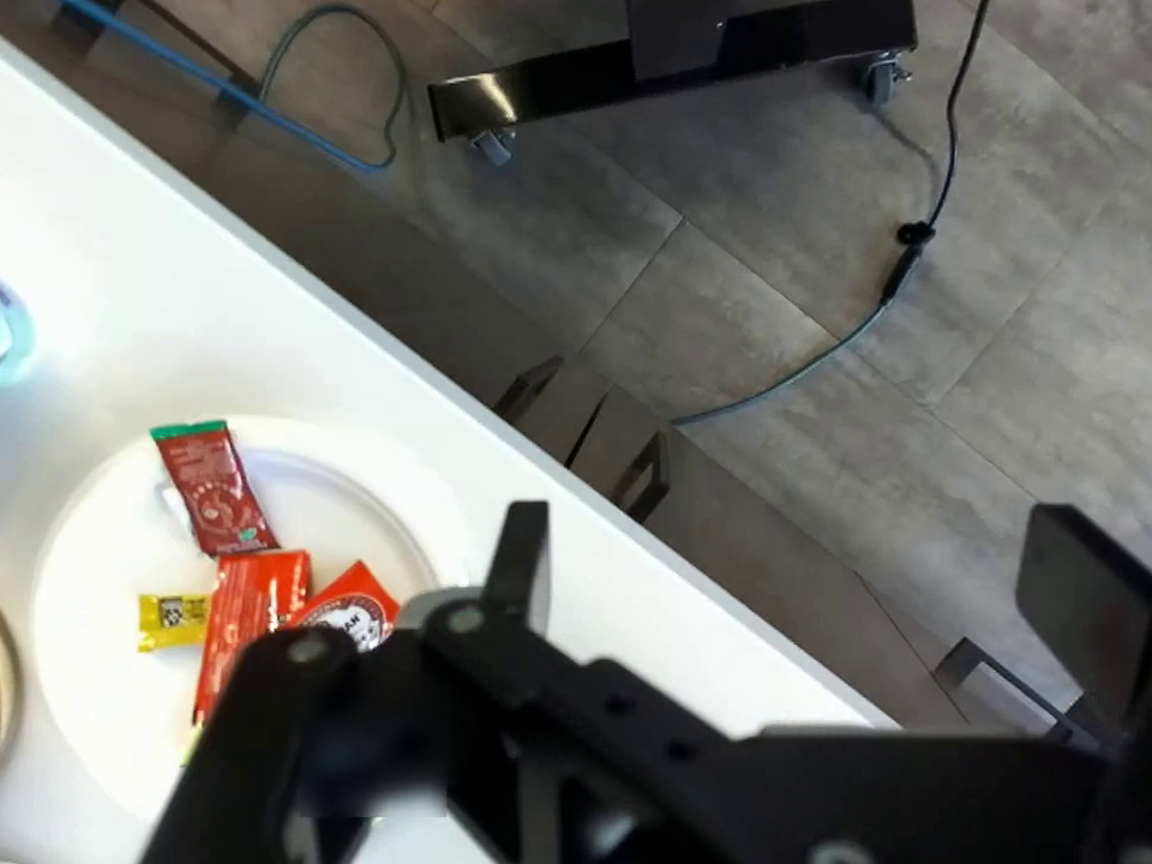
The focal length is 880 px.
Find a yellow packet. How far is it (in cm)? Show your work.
Pixel: (172, 616)
Opposite edges: (139, 624), (207, 624)
Size in pixels = 207 − 139 = 68 px
Physical size ≈ 3.4 cm
Distance from the camera = focal length × physical size ÷ size in pixels = 880 × 3.4 ÷ 68 = 44.0 cm
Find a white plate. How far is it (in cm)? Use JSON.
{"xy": [353, 496], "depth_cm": 43.3}
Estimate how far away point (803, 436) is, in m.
1.292
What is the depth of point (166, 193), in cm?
42.7
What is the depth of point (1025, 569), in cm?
16.1
